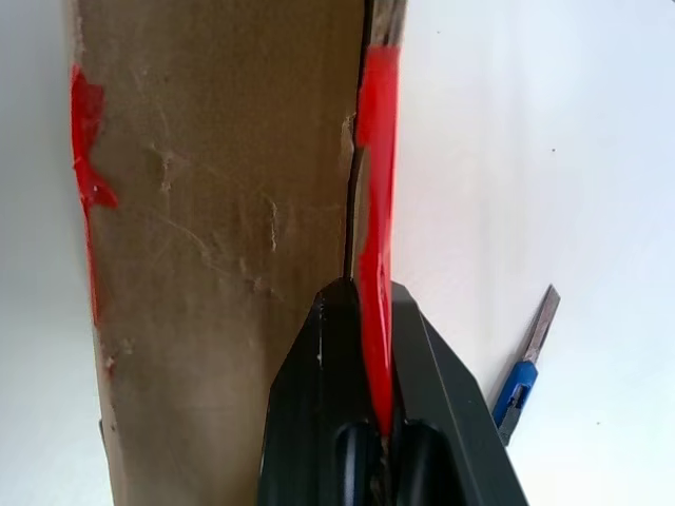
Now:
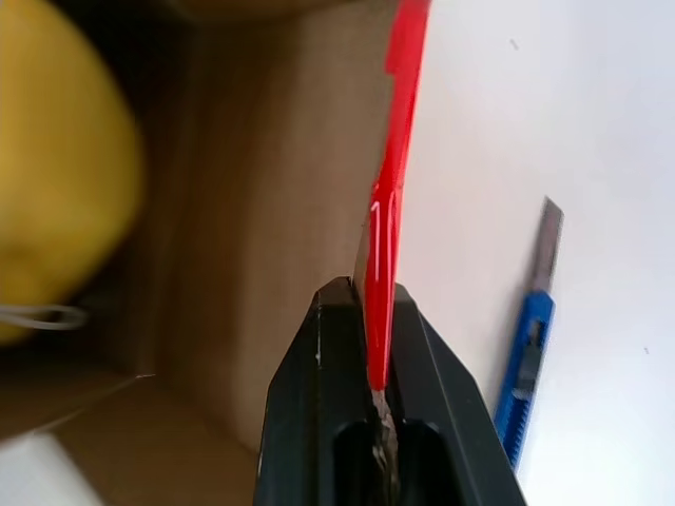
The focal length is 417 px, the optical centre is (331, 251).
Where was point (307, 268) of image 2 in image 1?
hidden
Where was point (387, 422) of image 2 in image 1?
on the gripper
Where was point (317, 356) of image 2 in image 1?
on the gripper
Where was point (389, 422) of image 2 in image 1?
on the gripper
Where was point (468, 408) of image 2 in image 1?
on the gripper
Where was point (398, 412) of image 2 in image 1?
on the gripper
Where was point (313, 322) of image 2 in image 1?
on the gripper
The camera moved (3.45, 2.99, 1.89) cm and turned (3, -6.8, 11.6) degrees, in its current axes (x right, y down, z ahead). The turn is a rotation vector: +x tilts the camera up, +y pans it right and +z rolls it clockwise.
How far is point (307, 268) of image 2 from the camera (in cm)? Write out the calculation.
In image 1: hidden, so can't triangulate
Estimated depth ≈ 14.1 cm
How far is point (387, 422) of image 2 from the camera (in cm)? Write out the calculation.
In image 1: it moves with the camera, so can't triangulate
Estimated depth ≈ 5.9 cm
